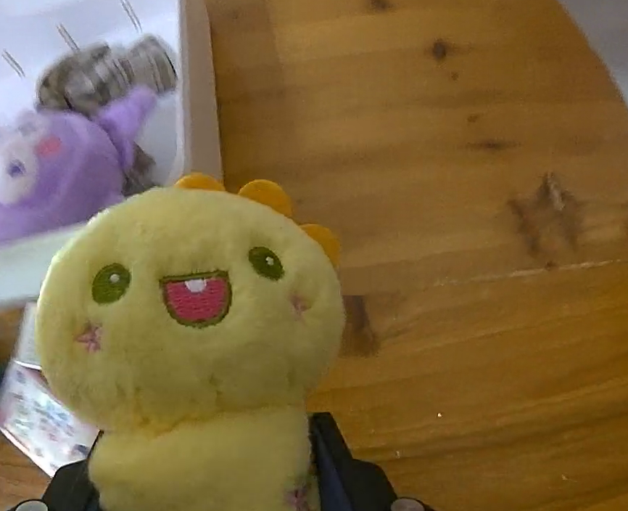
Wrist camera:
Q: The point at (69, 82) — depth? (in cm) A rough figure will do. Leave out the unit.
A: 28
Q: I need to know if the point at (315, 116) is closer than 46cm to the camera.
A: Yes
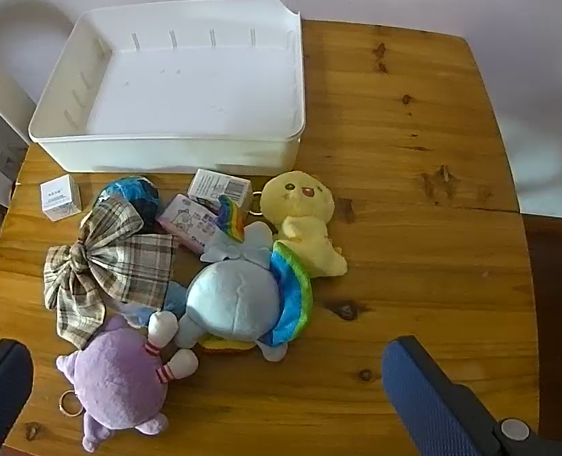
Q: The point at (301, 218) — depth? (in cm) A rough figure will do. Leave out the unit.
A: 41
Q: I need to know if the point at (335, 159) is closer than 20cm to the camera.
A: No
